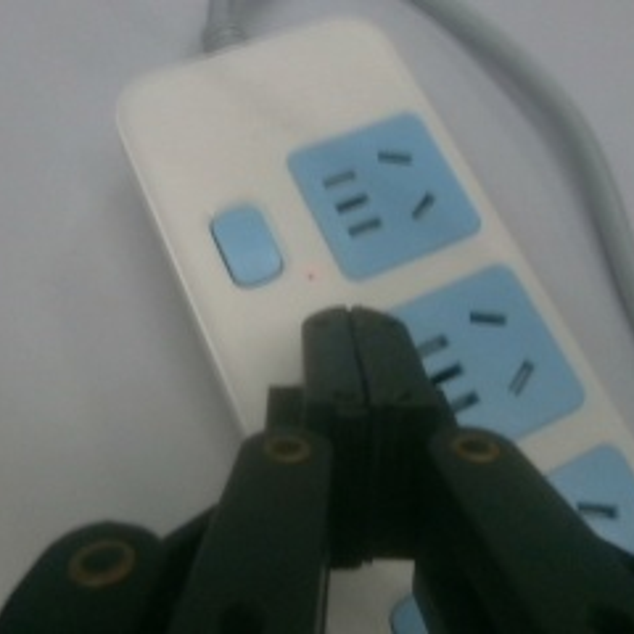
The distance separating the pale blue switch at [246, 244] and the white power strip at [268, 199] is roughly one centimetre.
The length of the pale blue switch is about two centimetres.
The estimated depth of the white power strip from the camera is thirteen centimetres.
